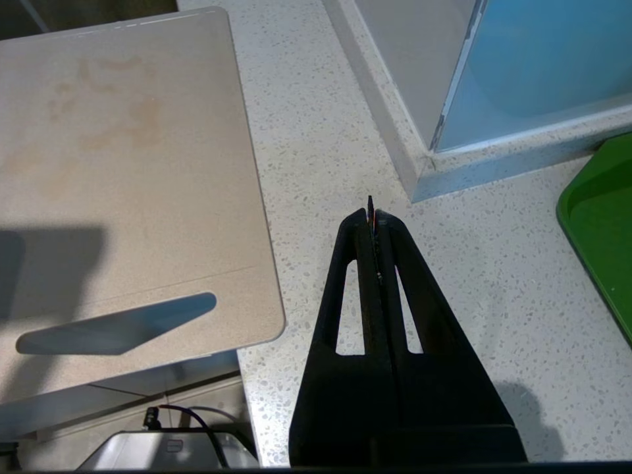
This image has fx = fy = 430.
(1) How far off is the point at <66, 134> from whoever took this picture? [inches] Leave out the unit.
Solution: 16
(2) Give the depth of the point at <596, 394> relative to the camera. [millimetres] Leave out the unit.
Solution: 290
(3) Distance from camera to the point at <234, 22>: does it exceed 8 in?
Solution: yes
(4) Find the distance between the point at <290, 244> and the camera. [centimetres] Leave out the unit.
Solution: 35
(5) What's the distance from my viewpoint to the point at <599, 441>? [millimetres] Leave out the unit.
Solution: 277
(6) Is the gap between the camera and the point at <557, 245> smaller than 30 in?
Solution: yes
